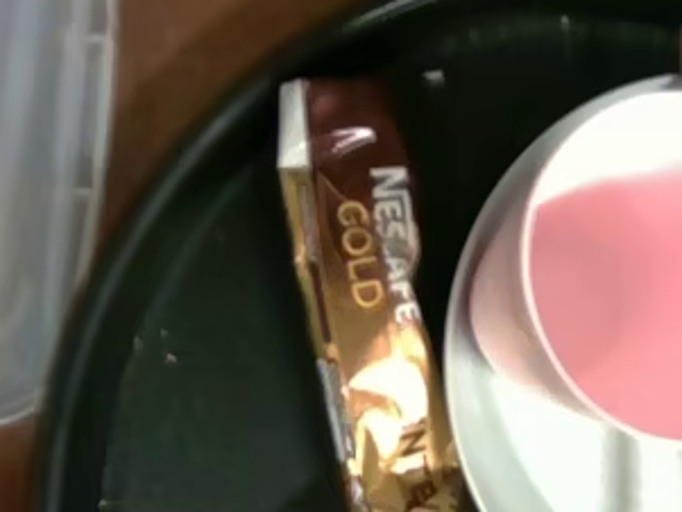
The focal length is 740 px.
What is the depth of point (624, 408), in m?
0.171
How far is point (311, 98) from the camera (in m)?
0.210
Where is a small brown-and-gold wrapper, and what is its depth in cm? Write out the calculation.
Location: (343, 155)
Endpoints: (320, 375), (434, 356)
Apparent size = √((434 − 320)² + (375 − 356)²) = 116 px
Real size ≈ 3.3 cm
Depth = focal length × real size / apparent size = 740 × 3.3 / 116 = 21.1 cm
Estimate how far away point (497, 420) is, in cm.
23.6
